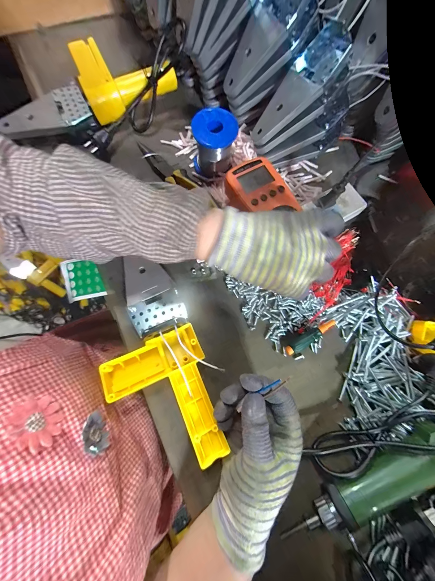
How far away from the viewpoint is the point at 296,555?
230 mm

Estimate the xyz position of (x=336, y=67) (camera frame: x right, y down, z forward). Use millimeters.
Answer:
(140, -262, 240)

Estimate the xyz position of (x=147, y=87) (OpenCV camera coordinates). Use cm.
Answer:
(-10.4, -29.9, 30.0)

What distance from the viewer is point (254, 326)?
0.281 metres

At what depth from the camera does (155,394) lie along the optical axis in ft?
0.825

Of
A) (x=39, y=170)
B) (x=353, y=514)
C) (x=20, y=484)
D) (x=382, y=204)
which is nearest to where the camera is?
(x=20, y=484)

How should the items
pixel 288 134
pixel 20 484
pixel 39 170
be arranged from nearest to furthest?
pixel 20 484, pixel 39 170, pixel 288 134

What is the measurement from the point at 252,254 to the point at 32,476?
0.763 ft

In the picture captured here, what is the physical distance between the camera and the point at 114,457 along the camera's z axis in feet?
0.674

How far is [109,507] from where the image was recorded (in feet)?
0.580

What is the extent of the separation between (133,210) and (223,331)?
7.12 inches

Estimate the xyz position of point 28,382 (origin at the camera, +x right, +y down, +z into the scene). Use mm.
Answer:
(-157, 77, 169)

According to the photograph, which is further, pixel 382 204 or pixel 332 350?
pixel 382 204

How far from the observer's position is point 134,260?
27.3 centimetres

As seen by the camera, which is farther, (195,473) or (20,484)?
(195,473)

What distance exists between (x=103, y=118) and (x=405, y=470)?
2.013 ft

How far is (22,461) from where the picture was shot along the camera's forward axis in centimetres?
13.8

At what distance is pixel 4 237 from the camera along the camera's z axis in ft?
0.601

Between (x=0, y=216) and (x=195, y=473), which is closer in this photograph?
(x=0, y=216)

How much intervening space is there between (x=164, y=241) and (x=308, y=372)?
0.248 metres

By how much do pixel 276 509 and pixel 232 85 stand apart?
1.628ft

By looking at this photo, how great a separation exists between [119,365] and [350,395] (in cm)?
29.9

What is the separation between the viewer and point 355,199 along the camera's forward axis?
0.296 m
